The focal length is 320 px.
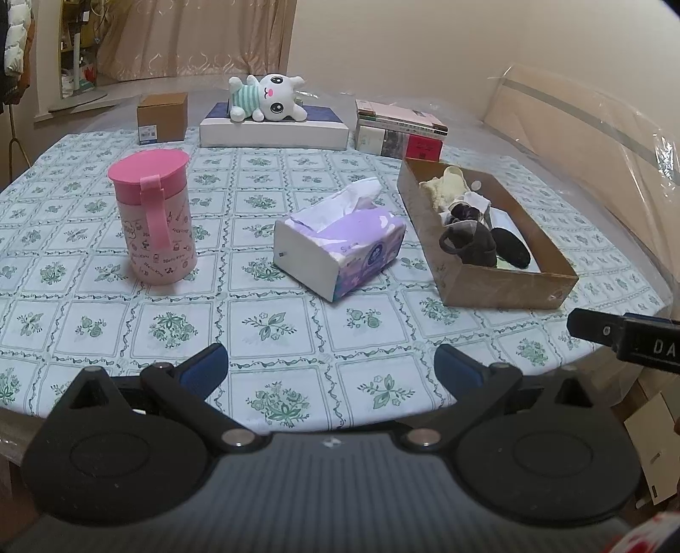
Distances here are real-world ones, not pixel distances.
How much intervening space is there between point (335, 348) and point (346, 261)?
0.285ft

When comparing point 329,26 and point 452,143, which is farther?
point 329,26

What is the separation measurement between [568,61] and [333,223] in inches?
68.05

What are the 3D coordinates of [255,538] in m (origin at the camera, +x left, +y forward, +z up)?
(0.011, 0.034, -0.040)

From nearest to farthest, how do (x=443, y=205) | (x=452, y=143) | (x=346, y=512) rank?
(x=346, y=512), (x=443, y=205), (x=452, y=143)

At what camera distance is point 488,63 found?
141.2cm

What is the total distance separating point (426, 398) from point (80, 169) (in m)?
0.78

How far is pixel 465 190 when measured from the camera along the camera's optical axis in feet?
1.63

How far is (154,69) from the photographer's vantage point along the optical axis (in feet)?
5.41

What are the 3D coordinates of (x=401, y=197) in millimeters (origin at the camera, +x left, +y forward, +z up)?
(-132, 588, 137)

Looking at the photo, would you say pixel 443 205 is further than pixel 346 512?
Yes

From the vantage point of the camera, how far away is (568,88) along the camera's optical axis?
1056 millimetres

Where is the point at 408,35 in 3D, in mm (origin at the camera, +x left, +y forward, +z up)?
(-394, 1286, 1206)

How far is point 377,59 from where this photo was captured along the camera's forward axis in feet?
4.43

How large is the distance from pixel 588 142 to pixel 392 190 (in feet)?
3.91

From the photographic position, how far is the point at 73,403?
6.2 cm

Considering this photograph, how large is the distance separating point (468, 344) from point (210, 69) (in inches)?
90.44

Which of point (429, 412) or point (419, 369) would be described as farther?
point (419, 369)

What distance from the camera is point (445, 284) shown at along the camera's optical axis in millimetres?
376

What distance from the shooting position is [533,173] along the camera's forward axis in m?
1.00

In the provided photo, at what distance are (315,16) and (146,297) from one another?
1.50m

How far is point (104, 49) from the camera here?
1.38m

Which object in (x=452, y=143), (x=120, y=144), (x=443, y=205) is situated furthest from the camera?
(x=452, y=143)
